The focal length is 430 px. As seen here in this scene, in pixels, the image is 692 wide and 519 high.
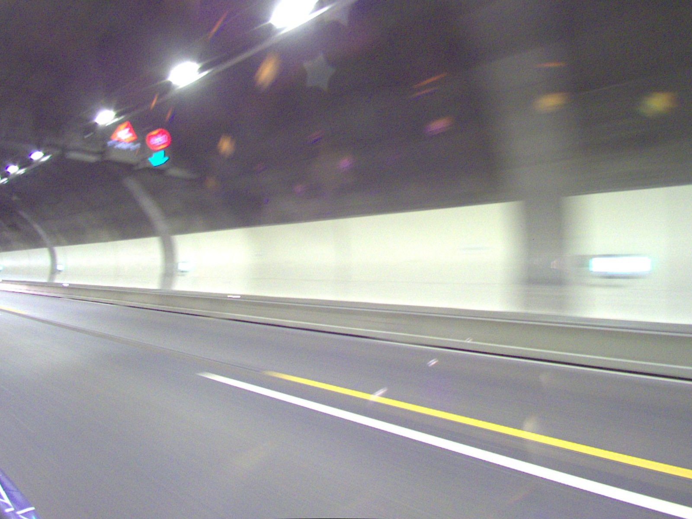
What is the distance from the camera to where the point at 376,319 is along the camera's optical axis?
8252 millimetres

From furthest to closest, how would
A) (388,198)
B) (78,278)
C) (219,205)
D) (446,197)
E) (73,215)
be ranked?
(78,278) → (73,215) → (219,205) → (388,198) → (446,197)

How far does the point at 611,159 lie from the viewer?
10182mm

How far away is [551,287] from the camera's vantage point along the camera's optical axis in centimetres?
1141

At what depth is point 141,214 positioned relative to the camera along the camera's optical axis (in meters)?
24.4

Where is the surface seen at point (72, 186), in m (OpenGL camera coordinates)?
(-16.80, 4.39, -26.02)

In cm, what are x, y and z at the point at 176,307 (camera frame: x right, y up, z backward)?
(-521, -143, -1309)

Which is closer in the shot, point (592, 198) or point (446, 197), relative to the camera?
point (592, 198)

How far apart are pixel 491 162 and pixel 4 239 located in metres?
50.6

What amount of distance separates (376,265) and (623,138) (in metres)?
7.86

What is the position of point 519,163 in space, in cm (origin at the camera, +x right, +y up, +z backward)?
(452, 243, -1139)

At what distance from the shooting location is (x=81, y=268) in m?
32.6

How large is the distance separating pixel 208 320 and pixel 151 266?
16814 mm

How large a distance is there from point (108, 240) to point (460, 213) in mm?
25261

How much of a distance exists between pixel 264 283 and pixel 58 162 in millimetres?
14741

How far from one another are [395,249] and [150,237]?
16.9 m

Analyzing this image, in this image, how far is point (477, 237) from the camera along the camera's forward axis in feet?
41.8

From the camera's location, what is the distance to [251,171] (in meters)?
17.1

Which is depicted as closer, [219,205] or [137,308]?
[137,308]

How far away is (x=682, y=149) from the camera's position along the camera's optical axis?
9388mm

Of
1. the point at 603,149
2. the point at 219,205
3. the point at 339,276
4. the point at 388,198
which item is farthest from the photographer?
the point at 219,205

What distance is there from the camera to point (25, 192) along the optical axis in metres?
30.4

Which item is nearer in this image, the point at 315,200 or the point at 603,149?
the point at 603,149
